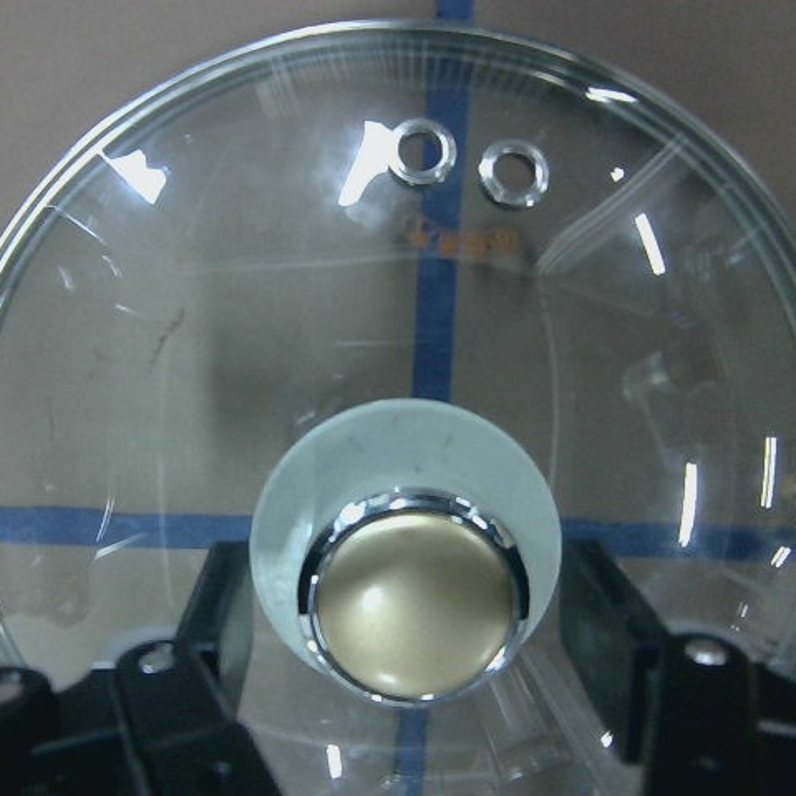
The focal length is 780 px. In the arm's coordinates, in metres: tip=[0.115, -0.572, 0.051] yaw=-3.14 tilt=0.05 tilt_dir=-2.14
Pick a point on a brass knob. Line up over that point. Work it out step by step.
Brass knob: at (418, 597)
Going straight down, the gripper lands at: (407, 583)
Error right in the image ≈ 0.001 m
Error up in the image ≈ 0.004 m
Image right, in the arm's axes = (cos(yaw), sin(yaw)) = (cos(-3.14), sin(-3.14)) = (-1.000, -0.002)
Image up, in the arm's axes = (-sin(yaw), cos(yaw)) = (0.002, -1.000)
Move = error right × image right + error up × image up = 0.001 × (-1.000, -0.002) + 0.004 × (0.002, -1.000) = (-0.001, -0.004) m
Goal = tip + move = (0.115, -0.572) + (-0.001, -0.004) = (0.114, -0.576) m
Length of the move = √((-0.001)² + (-0.004)²) = 0.004 m
Already lined up (within 0.02 m)? 0.004 < 0.02, so yes
